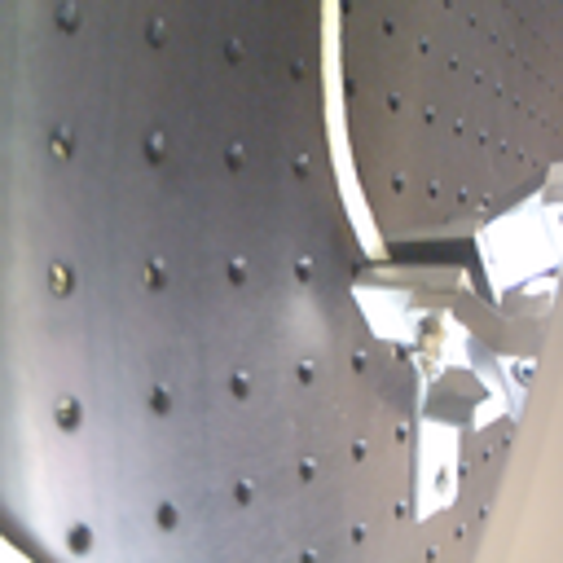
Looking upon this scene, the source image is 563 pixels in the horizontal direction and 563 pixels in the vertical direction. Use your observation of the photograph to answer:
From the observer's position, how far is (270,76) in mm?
138

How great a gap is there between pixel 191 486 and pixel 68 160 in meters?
0.072

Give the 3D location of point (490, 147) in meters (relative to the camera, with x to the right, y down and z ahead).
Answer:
(0.111, -0.052, 0.221)

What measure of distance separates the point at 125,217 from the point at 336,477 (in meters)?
0.095

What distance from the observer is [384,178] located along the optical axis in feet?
0.553

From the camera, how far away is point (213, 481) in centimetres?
12.5

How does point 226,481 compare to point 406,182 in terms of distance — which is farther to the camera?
point 406,182

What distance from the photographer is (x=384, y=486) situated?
167 mm

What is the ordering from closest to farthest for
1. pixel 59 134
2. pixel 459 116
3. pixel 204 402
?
1. pixel 59 134
2. pixel 204 402
3. pixel 459 116

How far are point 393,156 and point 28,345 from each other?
13.6 cm

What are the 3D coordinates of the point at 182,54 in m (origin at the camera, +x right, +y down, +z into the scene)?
(-0.026, -0.047, 0.121)

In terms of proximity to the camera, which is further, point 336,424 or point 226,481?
point 336,424

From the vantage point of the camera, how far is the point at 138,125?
113 millimetres

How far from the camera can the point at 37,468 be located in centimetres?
9.7

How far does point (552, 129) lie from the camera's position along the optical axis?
280 mm

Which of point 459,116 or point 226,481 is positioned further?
point 459,116

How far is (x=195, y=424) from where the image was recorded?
122 millimetres

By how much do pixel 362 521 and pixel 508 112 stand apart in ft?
0.614

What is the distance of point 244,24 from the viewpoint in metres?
0.133

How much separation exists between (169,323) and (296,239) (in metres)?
0.046

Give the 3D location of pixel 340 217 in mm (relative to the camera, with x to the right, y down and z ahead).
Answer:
(22, -16, 155)

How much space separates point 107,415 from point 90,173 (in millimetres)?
45

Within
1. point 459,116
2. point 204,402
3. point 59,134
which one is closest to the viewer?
point 59,134
